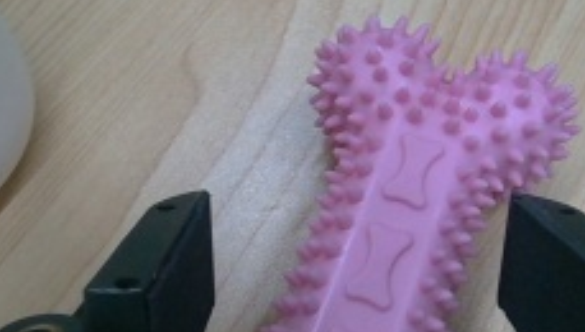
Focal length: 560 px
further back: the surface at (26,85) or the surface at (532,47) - The surface at (532,47).
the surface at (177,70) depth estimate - 156 mm.
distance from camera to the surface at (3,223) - 138 mm.
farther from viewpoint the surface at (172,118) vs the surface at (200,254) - The surface at (172,118).
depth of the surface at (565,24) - 155 mm.
